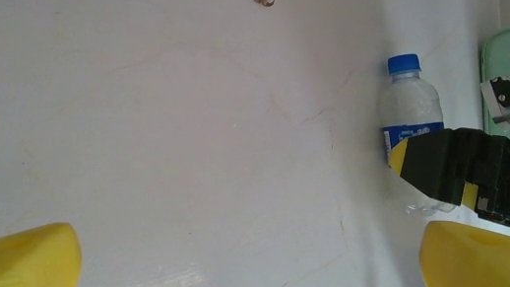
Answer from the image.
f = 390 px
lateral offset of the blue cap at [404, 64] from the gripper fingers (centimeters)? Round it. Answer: The left/right displacement of the blue cap at [404, 64] relative to the tool tip is 16 centimeters to the right.
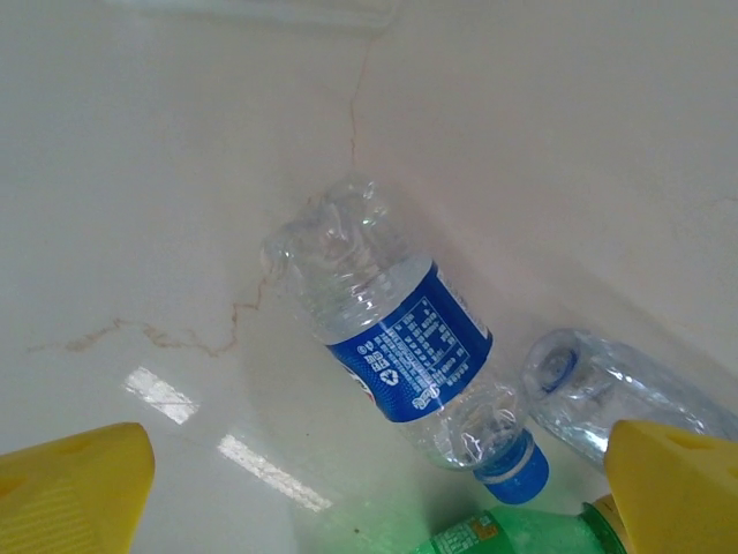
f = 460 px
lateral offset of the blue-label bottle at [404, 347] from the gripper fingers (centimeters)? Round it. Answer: The left/right displacement of the blue-label bottle at [404, 347] relative to the tool tip is 1 centimeter to the right.
